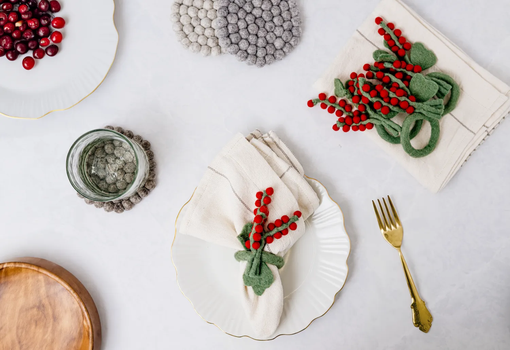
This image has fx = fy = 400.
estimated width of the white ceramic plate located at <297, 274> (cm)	20.5
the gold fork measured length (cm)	17.5
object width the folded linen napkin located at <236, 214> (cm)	15.5
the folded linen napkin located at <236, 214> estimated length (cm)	23.6
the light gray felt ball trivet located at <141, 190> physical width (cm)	9.8
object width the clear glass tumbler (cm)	8.6
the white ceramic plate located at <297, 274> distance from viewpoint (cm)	48.5
